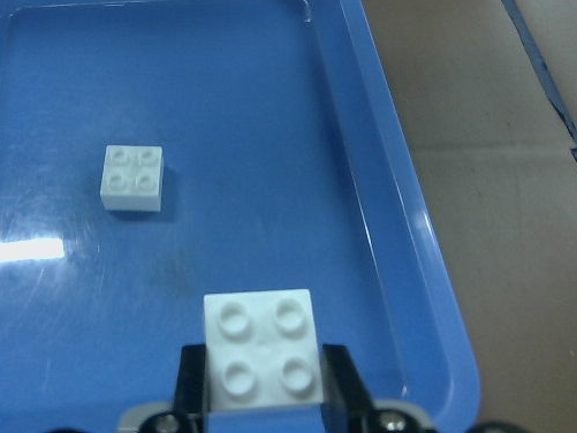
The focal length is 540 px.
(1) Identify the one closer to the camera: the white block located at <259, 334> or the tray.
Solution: white block
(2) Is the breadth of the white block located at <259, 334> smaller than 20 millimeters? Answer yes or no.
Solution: No.
